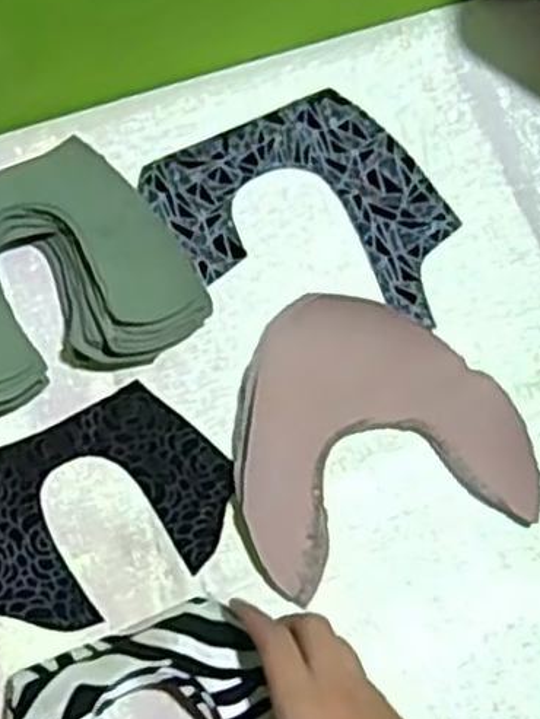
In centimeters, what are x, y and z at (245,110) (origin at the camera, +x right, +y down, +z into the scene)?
(-1.6, -16.1, 66.7)

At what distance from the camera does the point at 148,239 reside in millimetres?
603

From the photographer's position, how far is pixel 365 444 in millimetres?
587

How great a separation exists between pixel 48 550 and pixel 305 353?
185 millimetres

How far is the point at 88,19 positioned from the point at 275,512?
0.303 meters

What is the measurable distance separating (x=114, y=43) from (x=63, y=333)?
0.584ft

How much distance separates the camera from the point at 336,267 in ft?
2.066

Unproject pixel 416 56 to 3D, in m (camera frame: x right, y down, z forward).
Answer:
(0.096, -0.199, 0.686)

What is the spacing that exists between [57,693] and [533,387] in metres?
0.320

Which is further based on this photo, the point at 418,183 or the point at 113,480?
the point at 418,183

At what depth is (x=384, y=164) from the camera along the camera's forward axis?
654 mm

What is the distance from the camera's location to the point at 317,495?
1.881ft

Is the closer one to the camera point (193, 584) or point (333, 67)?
point (193, 584)

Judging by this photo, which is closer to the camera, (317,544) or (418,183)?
(317,544)

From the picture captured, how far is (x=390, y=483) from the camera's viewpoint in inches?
22.91

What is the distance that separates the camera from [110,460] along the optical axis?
586 mm

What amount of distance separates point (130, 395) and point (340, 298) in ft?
0.458

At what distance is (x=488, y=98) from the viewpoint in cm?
67.3

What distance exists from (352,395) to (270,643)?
160 mm

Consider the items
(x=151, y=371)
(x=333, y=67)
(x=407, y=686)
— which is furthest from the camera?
(x=333, y=67)

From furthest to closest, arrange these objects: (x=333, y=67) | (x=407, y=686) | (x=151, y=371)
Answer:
(x=333, y=67), (x=151, y=371), (x=407, y=686)

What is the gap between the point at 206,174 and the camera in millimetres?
650

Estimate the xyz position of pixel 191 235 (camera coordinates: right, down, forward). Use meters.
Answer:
(-0.049, -0.077, 0.636)
